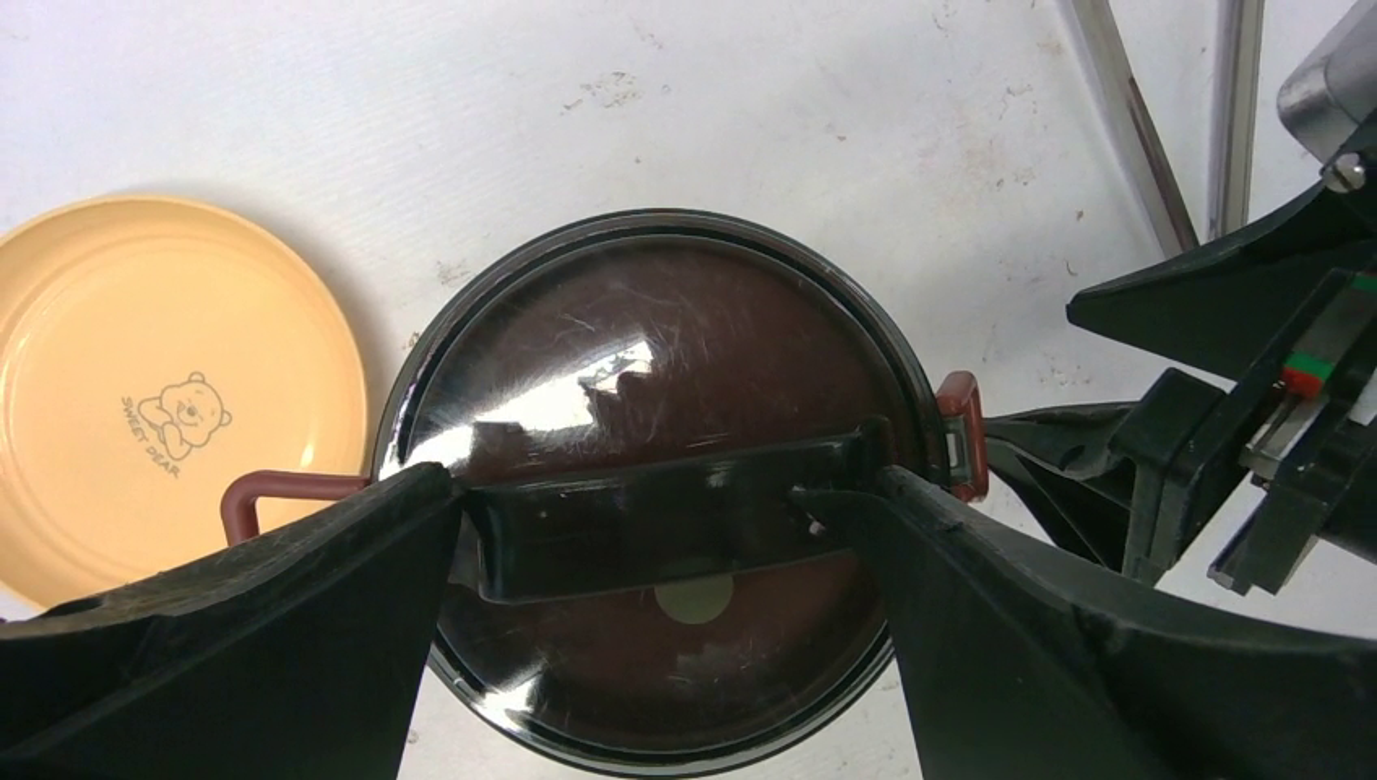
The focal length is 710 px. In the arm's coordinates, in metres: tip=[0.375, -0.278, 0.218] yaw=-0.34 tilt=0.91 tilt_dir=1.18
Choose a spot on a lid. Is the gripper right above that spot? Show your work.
Lid: at (661, 337)
Where the gripper would land: (660, 478)
Gap right in the image ≈ 0.000 m
Gap up in the image ≈ 0.033 m
Image right, in the arm's axes = (cos(yaw), sin(yaw)) = (cos(-0.34), sin(-0.34)) = (0.943, -0.333)
Image up, in the arm's axes = (-sin(yaw), cos(yaw)) = (0.333, 0.943)
Move = gap right * image right + gap up * image up = 0.000 * (0.943, -0.333) + 0.033 * (0.333, 0.943) = (0.011, 0.031) m
Target = tip + move = (0.375, -0.278) + (0.011, 0.031) = (0.386, -0.247) m
Length of the move = sqrt(0.011^2 + 0.031^2) = 0.033 m
Lined up (within 0.02 m)? 0.033 >= 0.02, so no
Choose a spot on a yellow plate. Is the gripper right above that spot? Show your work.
Yellow plate: at (184, 372)
Where the gripper would land: (660, 478)
Gap right in the image ≈ -0.228 m
Gap up in the image ≈ 0.031 m
Image right, in the arm's axes = (cos(yaw), sin(yaw)) = (cos(-0.34), sin(-0.34)) = (0.943, -0.333)
Image up, in the arm's axes = (-sin(yaw), cos(yaw)) = (0.333, 0.943)
Move = gap right * image right + gap up * image up = -0.228 * (0.943, -0.333) + 0.031 * (0.333, 0.943) = (-0.205, 0.105) m
Target = tip + move = (0.375, -0.278) + (-0.205, 0.105) = (0.170, -0.173) m
Length of the move = sqrt((-0.205)^2 + 0.105^2) = 0.230 m
Lined up (within 0.02 m)? 0.230 >= 0.02, so no
